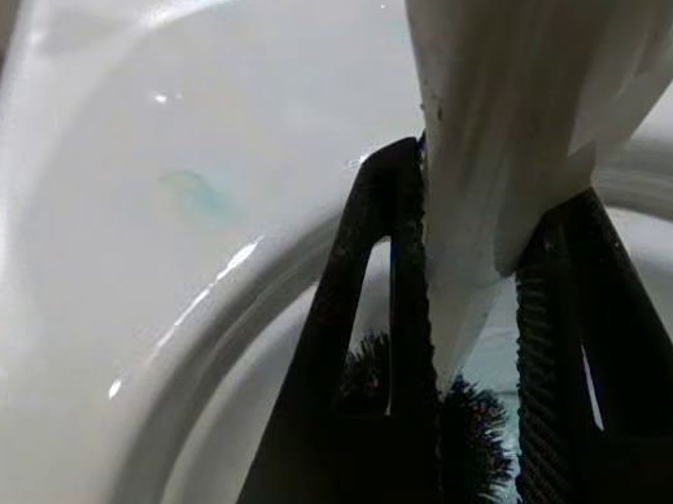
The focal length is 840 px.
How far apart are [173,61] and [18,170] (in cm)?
5.5

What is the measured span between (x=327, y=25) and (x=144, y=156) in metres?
0.068

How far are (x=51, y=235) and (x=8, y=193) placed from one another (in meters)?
0.018

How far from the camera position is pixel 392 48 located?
0.251 m

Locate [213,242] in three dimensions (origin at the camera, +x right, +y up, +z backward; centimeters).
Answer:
(-3.5, 0.3, -24.1)

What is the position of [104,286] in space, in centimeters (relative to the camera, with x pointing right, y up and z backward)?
(-6.5, -0.9, -23.9)

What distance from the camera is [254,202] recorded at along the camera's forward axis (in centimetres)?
24.3

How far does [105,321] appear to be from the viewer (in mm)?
237

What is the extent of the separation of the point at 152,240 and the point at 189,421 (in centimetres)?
6.7

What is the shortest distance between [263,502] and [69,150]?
192 mm

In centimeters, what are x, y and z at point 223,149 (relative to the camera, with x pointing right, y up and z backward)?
(-3.3, 3.1, -24.7)

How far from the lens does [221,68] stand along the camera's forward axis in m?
0.252

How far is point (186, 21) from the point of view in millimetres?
255

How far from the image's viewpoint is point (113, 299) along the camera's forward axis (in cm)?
23.9

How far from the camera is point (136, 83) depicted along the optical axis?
0.252 meters

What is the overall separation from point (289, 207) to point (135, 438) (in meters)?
0.077

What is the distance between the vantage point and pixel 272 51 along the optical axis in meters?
0.252

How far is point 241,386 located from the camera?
29.0 centimetres
